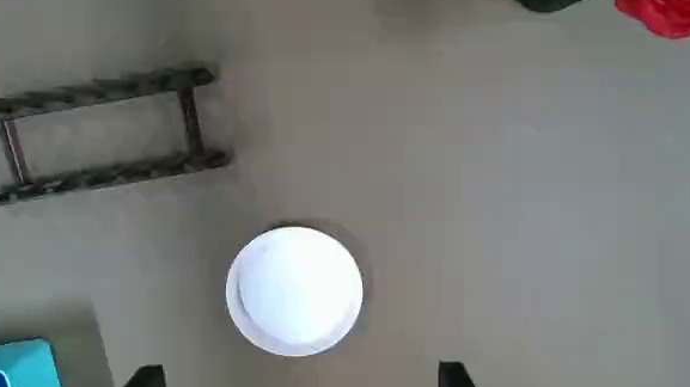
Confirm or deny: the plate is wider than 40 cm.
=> No
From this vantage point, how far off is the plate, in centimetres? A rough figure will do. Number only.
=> 65
